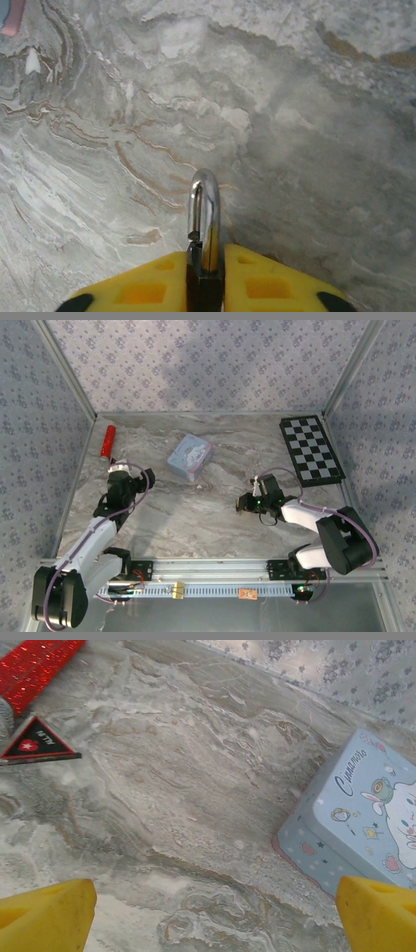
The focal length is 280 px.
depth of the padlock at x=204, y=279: 83 mm
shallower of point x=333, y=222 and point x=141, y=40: point x=333, y=222
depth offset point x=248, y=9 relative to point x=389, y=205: 21 mm
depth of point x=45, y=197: 187 mm
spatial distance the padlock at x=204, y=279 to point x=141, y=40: 106 mm
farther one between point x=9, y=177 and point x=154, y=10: point x=9, y=177
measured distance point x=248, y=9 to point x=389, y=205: 78 mm
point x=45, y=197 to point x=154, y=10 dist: 141 mm
